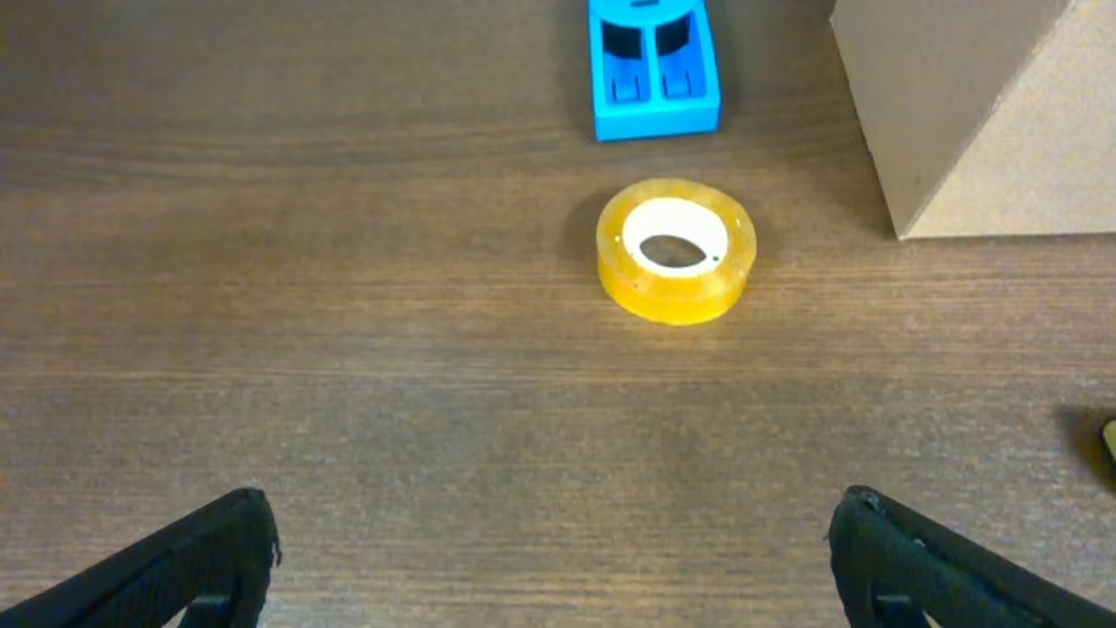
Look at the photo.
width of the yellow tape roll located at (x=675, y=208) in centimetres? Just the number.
5.5

